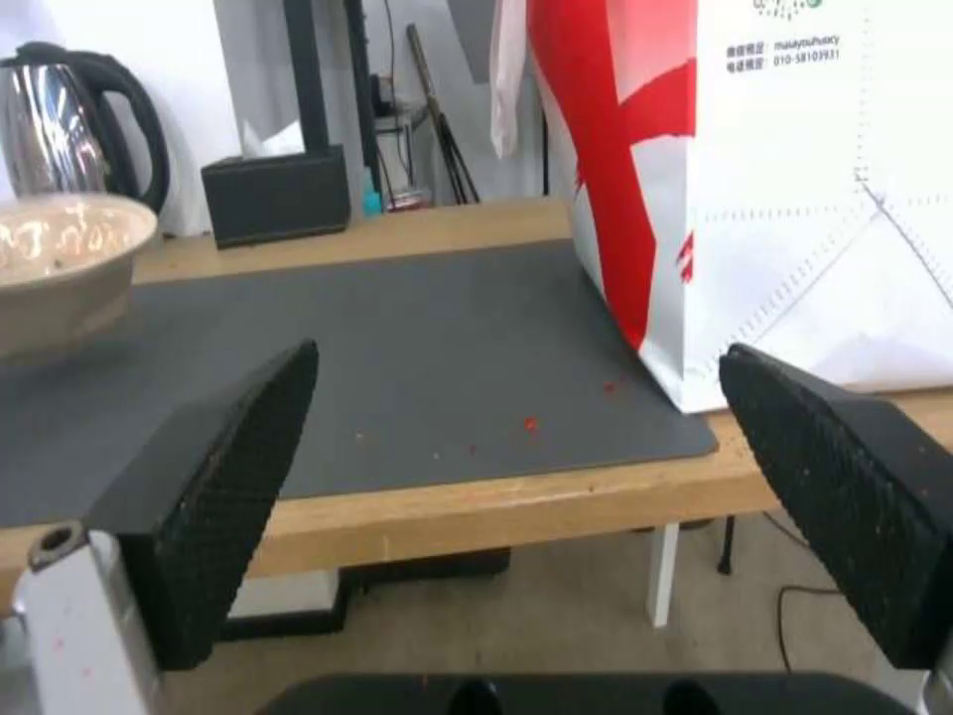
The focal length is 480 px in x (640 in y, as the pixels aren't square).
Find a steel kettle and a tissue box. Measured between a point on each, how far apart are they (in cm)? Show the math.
Steel kettle: pixel (61, 135), depth ≈ 67.4 cm
Tissue box: pixel (273, 197), depth ≈ 73.6 cm
Difference across the image ≈ 28.5 cm
Depth difference = 73.6 − 67.4 = 6.2 cm
Straight-line distance = √(difference across the image² + depth difference²) = √(28.5² + 6.2²) = 29.2 cm
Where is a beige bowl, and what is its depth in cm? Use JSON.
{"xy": [68, 244], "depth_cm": 48.1}
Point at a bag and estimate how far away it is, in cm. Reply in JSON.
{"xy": [752, 150], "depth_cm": 26.2}
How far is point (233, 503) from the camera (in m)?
0.08
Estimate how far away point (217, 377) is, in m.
0.38
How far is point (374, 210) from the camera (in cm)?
111.8
